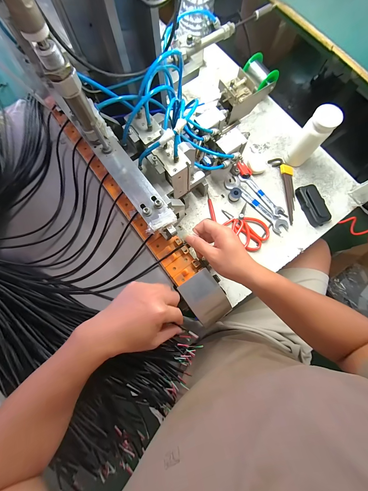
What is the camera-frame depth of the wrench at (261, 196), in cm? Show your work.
Opposite edges: (246, 178), (285, 217)
Real span across the view ~ 14.5 cm
Span in the image = sqrt((285 - 246)**2 + (217 - 178)**2) = 55 px
Focal length ~ 190 px
Depth = focal length * real span / span in the image = 190 * 14.5 / 55 = 50.1 cm
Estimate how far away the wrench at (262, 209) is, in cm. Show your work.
Opposite edges: (224, 183), (288, 228)
Real span across the view ~ 20.3 cm
Span in the image = sqrt((288 - 224)**2 + (228 - 183)**2) = 78 px
Depth = focal length * real span / span in the image = 190 * 20.3 / 78 = 49.4 cm
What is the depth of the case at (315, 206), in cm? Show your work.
Opposite edges: (302, 186), (322, 225)
Real span across the view ~ 11.3 cm
Span in the image = sqrt((322 - 302)**2 + (225 - 186)**2) = 44 px
Depth = focal length * real span / span in the image = 190 * 11.3 / 44 = 48.8 cm
